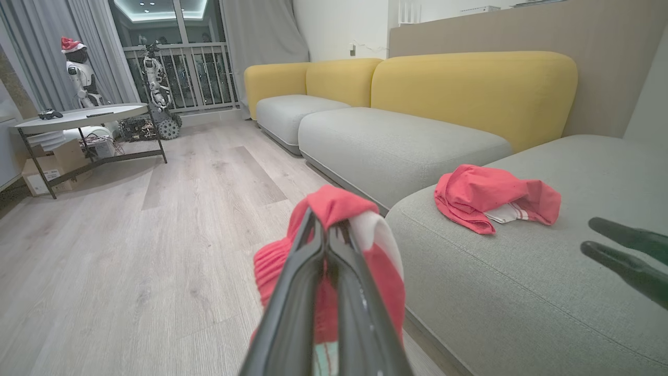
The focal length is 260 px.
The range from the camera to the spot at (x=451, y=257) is 0.5 meters.
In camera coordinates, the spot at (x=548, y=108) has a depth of 1.0 meters.
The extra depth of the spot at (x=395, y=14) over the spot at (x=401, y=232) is 1.6 meters.
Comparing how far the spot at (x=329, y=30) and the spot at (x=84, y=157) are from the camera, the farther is the spot at (x=329, y=30).
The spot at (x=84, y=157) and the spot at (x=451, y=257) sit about 2.5 meters from each other.
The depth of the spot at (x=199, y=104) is 3.7 meters.
